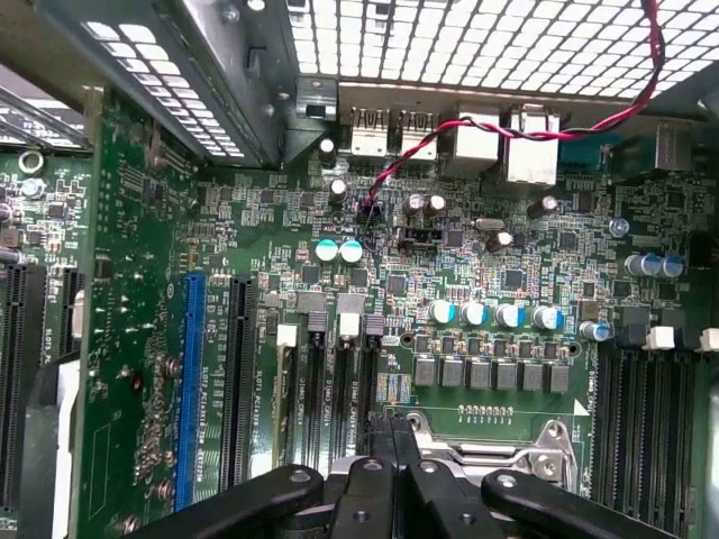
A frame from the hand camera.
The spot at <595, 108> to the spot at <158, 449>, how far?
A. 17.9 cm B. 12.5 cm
A
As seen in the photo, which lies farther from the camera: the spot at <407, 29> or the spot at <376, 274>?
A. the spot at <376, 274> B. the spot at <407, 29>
A
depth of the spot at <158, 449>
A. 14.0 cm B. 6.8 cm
A
